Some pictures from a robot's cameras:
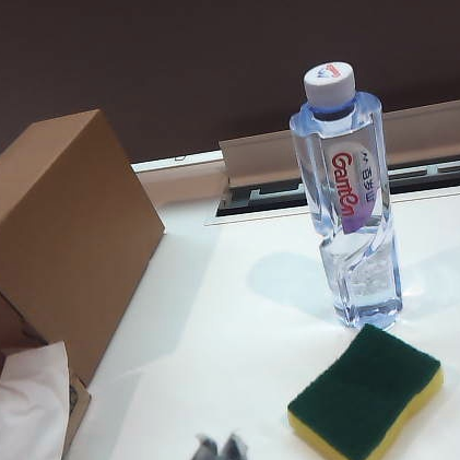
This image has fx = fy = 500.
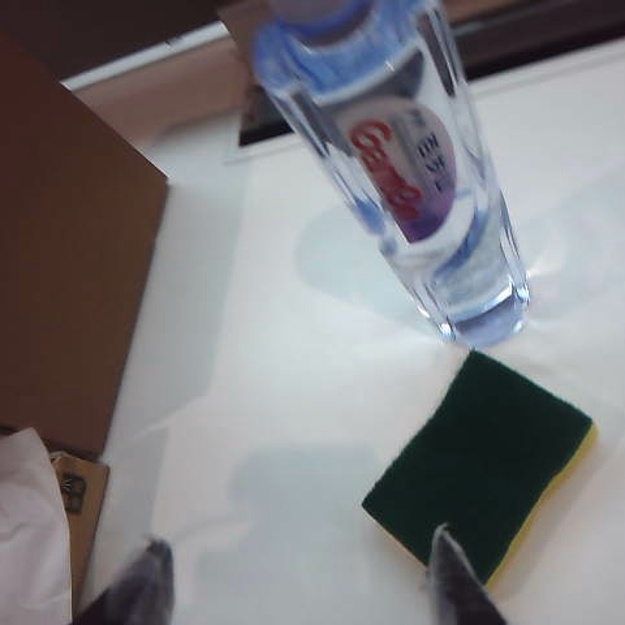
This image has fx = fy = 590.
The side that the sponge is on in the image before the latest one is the right.
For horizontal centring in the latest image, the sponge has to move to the left.
